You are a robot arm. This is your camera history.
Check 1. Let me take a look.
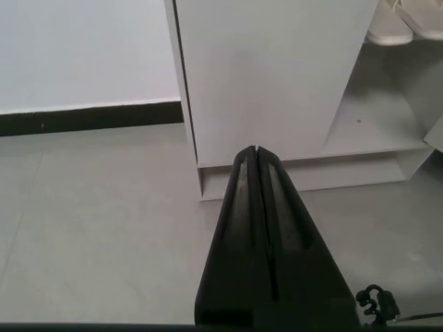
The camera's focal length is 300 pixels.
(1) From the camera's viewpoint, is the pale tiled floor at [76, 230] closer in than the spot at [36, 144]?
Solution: Yes
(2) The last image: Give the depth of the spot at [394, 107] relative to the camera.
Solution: About 60.5 cm
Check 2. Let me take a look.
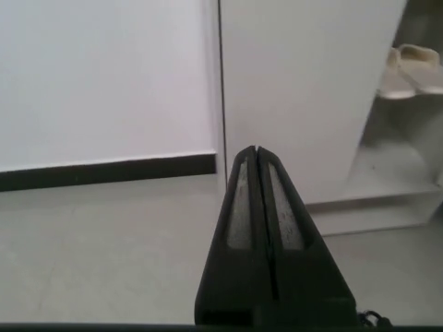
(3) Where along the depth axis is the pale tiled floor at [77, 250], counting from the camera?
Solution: About 65.9 cm
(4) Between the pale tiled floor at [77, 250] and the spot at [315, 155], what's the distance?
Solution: About 53.7 cm
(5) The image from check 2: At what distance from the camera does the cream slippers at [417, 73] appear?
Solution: About 51.6 cm
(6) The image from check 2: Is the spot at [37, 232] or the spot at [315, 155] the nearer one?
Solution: The spot at [315, 155]
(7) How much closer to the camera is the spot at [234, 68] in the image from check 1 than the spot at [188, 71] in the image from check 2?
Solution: 25.6 cm
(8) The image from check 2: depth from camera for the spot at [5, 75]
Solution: About 60.8 cm
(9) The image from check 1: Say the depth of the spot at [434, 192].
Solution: About 66.0 cm
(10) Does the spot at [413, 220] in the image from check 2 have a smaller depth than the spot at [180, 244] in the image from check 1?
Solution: No
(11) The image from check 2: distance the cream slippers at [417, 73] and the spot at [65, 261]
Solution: About 77.7 cm
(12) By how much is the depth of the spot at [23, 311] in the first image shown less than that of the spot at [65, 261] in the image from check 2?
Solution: 12.6 cm
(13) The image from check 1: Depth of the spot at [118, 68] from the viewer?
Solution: About 63.5 cm
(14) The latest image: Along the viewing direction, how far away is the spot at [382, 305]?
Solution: About 56.4 cm
